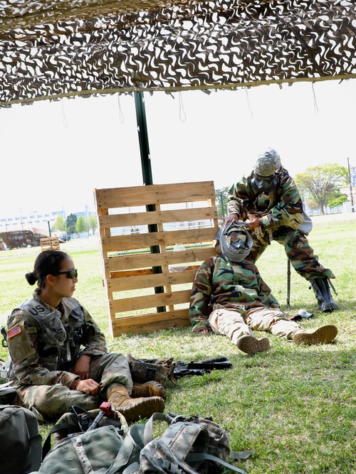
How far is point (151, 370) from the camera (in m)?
3.264
